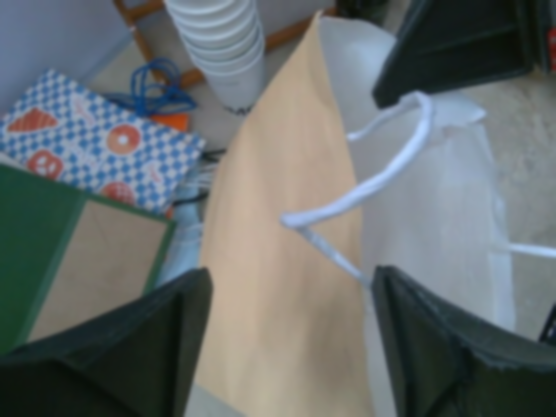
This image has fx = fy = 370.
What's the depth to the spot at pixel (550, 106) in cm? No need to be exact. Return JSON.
{"estimate_cm": 49}
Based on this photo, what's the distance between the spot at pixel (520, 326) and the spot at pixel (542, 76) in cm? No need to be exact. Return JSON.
{"estimate_cm": 36}
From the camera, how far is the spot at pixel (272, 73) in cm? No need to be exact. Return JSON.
{"estimate_cm": 56}
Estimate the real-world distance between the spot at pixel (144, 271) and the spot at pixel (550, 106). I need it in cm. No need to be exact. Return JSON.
{"estimate_cm": 58}
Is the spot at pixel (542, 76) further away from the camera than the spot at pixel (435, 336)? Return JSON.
{"estimate": true}
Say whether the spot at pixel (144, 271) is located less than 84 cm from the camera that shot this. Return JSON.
{"estimate": true}
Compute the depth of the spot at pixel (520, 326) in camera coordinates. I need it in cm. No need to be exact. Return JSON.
{"estimate_cm": 39}
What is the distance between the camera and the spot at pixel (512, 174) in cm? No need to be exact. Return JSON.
{"estimate_cm": 46}
